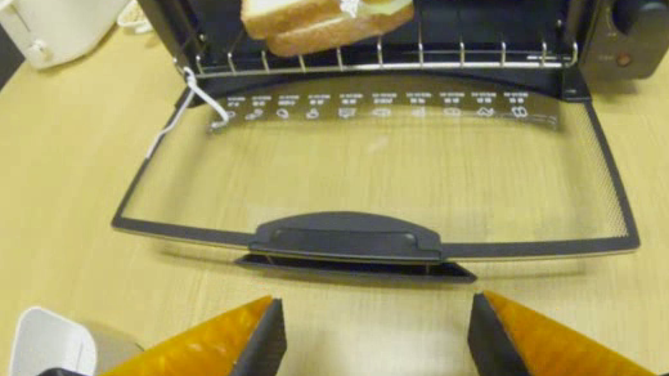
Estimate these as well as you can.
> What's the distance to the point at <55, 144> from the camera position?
That's 324 mm.
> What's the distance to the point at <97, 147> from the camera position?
That's 306 mm.
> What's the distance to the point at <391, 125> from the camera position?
That's 253 mm.
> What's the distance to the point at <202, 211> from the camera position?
That's 244 mm.
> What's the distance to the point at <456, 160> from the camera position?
That's 229 mm.
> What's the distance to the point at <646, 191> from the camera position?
That's 189 mm.
